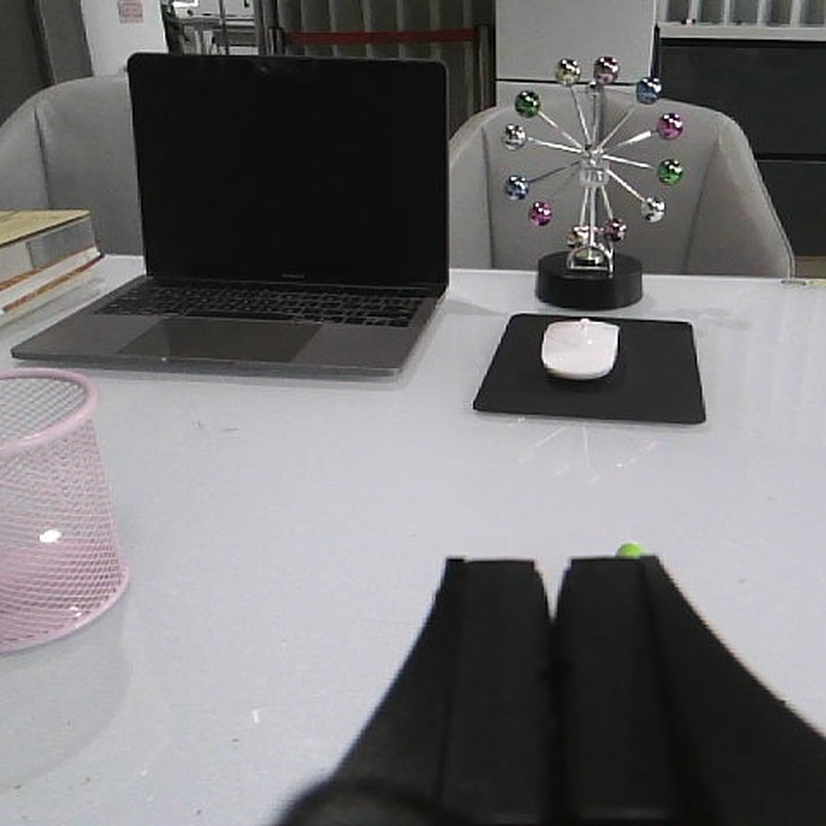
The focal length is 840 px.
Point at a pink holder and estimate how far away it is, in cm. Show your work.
Position in the image: (45, 506)
Opposite edges: (61, 374), (61, 637)
Apparent size = 637 - 374 = 263 px
Actual size ~ 12.0 cm
Distance = focal length * actual size / apparent size = 840 * 12.0 / 263 = 38.3 cm
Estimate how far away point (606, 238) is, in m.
0.826
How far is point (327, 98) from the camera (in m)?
0.783
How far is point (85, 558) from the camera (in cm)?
38.1
